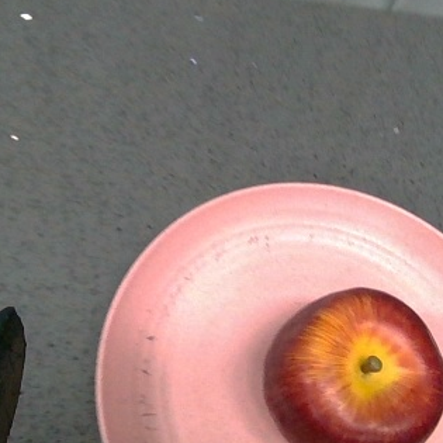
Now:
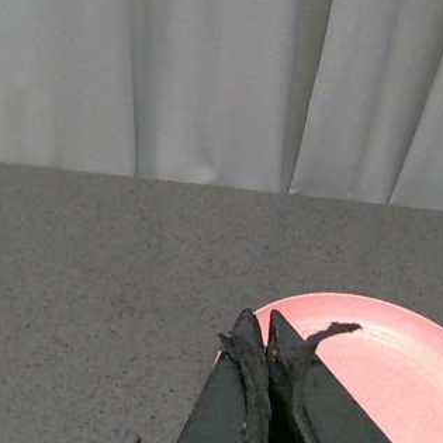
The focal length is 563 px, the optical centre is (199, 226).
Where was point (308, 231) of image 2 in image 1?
[272, 58]
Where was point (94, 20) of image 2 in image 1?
out of view
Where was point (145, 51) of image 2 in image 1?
out of view
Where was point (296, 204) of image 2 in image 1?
[257, 11]
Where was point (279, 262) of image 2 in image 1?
[225, 113]
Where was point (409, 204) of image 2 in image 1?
[420, 10]
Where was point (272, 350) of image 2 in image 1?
on the gripper
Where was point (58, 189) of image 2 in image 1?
out of view
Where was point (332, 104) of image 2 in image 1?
out of view
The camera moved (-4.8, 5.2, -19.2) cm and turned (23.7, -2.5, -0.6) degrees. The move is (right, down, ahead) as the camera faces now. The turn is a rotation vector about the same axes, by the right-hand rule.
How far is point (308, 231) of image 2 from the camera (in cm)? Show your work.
Same point in image 1: (272, 58)
Lens distortion: small
Corrected for the turn = (272, 58) rotated by (-23.7, 2.5, 0.6) degrees = (295, 297)
Disparity in y = 297 − 231 = 66 px
Pixels from centre = 297 − 226 = 71 px
Depth = (focal length × move down − pixels from centre × move ahead) ÷ disparity = (563 × 5.2 − 71 × (-19.2)) ÷ 66 = (2927.6 − (-1363.2)) ÷ 66 = 4290.8 ÷ 66 = 65.0 cm
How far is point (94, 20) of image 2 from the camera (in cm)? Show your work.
Same point in image 1: out of view, so can't triangulate
Depth ≈ 63.8 cm
